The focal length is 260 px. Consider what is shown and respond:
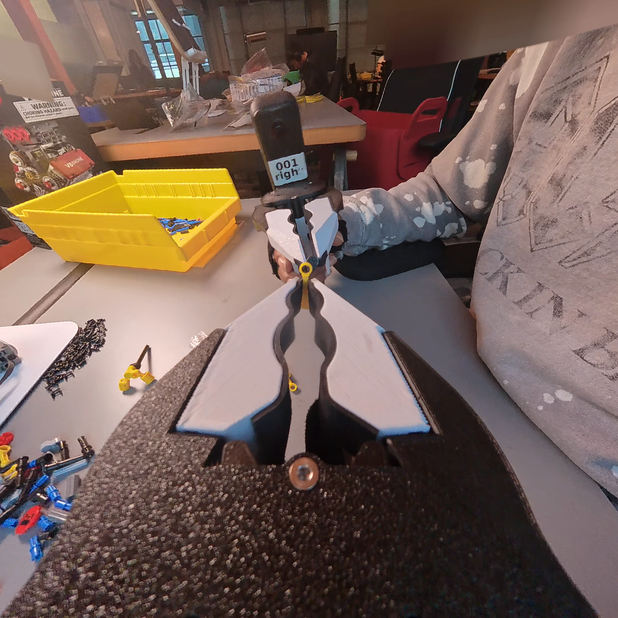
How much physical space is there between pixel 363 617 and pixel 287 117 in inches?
12.04

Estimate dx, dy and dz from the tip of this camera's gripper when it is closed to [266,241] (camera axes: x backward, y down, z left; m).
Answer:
(-0.341, -0.114, 0.080)

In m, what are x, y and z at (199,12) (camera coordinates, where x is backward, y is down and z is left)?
(-4.461, -5.108, 1.885)

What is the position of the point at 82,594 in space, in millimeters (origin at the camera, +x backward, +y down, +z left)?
(-38, 42, 33)

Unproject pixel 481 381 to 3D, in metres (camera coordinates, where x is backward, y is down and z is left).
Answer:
(-0.250, 0.070, -0.166)

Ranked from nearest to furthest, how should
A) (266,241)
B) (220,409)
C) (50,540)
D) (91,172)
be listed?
(220,409) → (50,540) → (266,241) → (91,172)

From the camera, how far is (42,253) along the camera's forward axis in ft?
1.692

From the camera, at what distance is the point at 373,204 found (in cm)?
36.9

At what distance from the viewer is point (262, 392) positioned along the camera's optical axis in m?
0.073

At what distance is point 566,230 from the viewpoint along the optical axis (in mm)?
199

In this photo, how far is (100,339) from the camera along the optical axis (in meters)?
0.325

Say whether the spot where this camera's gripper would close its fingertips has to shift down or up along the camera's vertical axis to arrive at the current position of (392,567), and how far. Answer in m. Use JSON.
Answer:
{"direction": "down", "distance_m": 0.055}

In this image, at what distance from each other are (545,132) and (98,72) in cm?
364.2

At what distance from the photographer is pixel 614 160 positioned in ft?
0.550

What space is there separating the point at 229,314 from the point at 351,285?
0.174 metres

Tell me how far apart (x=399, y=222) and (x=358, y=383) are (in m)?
0.362

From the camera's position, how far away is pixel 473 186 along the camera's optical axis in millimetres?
352

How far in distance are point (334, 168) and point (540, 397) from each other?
657mm

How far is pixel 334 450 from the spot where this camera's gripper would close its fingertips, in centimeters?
14.3

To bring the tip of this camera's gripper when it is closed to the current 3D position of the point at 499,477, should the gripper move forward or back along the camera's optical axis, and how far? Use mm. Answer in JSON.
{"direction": "back", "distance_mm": 97}

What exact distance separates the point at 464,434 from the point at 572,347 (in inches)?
7.98

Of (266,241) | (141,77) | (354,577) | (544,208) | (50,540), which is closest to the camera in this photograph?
(354,577)

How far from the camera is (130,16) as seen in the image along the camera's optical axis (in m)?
3.784

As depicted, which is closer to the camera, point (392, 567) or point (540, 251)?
point (392, 567)

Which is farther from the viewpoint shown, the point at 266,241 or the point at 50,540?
the point at 266,241

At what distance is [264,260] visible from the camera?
0.442m
